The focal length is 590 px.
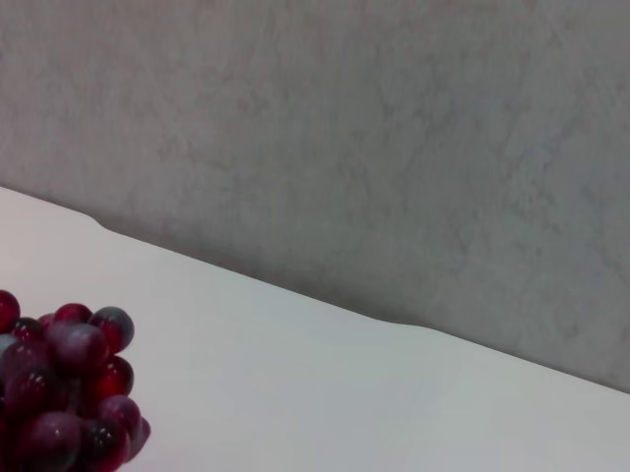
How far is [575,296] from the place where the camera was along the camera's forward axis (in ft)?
1.737

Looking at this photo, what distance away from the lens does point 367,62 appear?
0.548 m

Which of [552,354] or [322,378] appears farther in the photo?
[552,354]

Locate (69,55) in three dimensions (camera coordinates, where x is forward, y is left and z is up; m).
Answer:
(0.667, 0.279, 0.202)

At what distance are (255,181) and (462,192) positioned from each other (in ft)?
0.690

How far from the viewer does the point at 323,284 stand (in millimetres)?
616

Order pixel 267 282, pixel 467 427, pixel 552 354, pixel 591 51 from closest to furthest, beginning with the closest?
pixel 467 427 < pixel 591 51 < pixel 552 354 < pixel 267 282

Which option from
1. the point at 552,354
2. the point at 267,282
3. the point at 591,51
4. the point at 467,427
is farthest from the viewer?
the point at 267,282

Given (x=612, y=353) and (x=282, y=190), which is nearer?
(x=612, y=353)

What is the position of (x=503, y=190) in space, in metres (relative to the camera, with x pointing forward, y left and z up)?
(0.529, -0.161, 0.042)

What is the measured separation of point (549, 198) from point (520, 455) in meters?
0.223

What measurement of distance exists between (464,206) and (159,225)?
1.109 ft

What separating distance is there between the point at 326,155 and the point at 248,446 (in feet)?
1.027

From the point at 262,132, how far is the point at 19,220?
10.94 inches

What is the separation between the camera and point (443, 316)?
0.579 m

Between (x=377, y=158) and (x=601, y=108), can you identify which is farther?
(x=377, y=158)

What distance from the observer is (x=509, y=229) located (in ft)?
1.756

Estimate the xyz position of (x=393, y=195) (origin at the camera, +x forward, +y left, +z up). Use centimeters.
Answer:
(56.5, -6.8, 4.0)

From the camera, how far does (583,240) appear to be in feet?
1.692

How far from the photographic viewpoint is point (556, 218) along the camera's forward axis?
519 millimetres

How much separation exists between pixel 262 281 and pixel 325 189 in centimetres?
11.8

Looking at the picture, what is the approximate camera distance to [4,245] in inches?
22.18

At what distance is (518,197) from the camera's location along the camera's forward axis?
526mm
